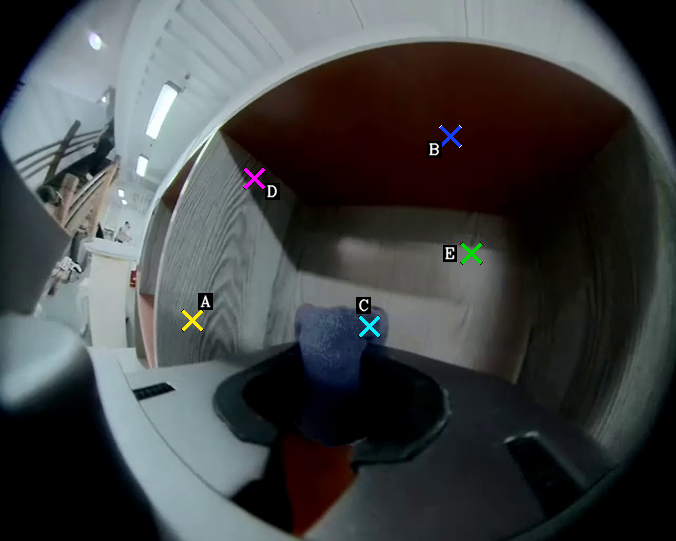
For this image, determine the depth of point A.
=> 8.7 cm.
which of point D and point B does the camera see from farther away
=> Point D.
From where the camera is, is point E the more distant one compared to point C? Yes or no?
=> Yes.
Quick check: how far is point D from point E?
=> 20.5 cm.
